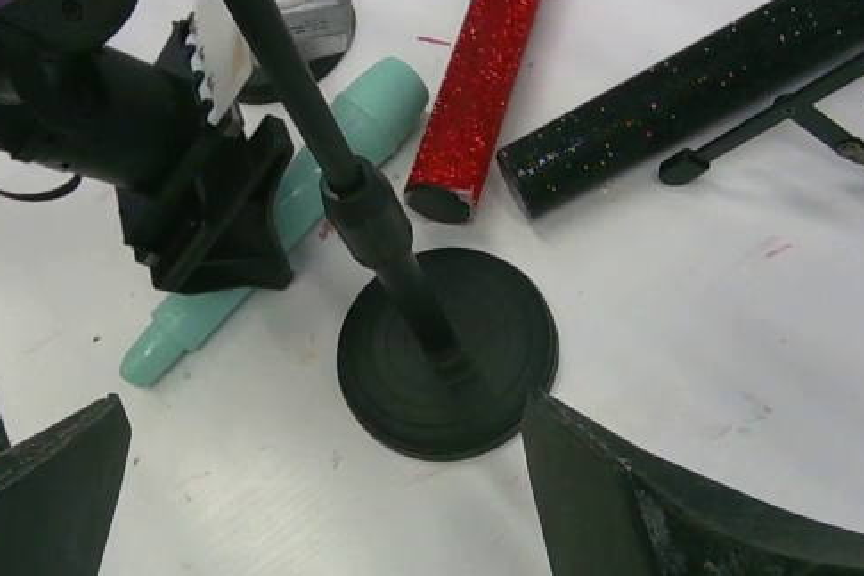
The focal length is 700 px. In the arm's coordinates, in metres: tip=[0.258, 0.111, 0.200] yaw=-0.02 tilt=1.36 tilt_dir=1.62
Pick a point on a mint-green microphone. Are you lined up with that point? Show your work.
Mint-green microphone: at (380, 106)
Where the gripper would land, going straight down: (471, 555)
Gap right in the image ≈ -0.022 m
Gap up in the image ≈ 0.233 m
Image right, in the arm's axes = (cos(yaw), sin(yaw)) = (cos(-0.02), sin(-0.02)) = (1.000, -0.020)
Image up, in the arm's axes = (-sin(yaw), cos(yaw)) = (0.020, 1.000)
Move = gap right × image right + gap up × image up = -0.022 × (1.000, -0.020) + 0.233 × (0.020, 1.000) = (-0.017, 0.233) m
New position = tip + move = (0.258, 0.111) + (-0.017, 0.233) = (0.241, 0.344) m
Length of the move = √((-0.017)² + 0.233²) = 0.234 m
Lined up (within 0.02 m)? 0.234 ≥ 0.02, so no
